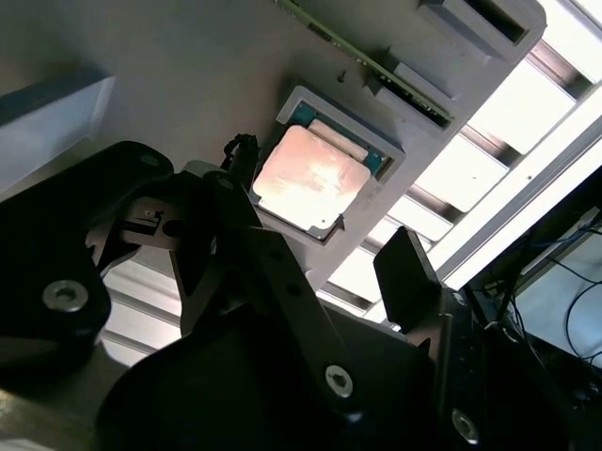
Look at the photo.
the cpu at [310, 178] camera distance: 167 millimeters
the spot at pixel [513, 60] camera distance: 131 millimeters
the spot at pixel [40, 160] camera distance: 138 millimeters
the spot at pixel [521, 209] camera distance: 199 millimeters
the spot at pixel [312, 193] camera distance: 171 millimeters
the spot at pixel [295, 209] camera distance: 177 millimeters
